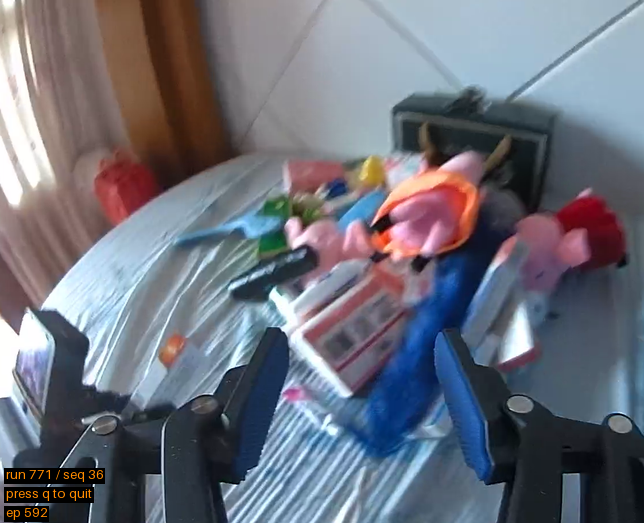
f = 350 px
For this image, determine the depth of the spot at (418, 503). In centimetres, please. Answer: 26.6 cm
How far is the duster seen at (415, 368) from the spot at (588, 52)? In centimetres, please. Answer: 59.9 cm
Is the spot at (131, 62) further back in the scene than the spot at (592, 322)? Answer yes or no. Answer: yes
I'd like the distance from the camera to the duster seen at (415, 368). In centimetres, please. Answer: 31.6 cm
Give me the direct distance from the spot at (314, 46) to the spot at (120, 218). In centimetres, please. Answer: 72.4 cm
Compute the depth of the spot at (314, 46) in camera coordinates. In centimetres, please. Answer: 69.7 cm
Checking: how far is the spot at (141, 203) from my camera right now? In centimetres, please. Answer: 91.9 cm
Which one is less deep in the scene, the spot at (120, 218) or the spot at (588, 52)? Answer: the spot at (588, 52)
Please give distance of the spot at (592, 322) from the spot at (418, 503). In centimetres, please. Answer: 31.3 cm
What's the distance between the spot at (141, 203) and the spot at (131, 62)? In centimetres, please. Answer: 42.8 cm
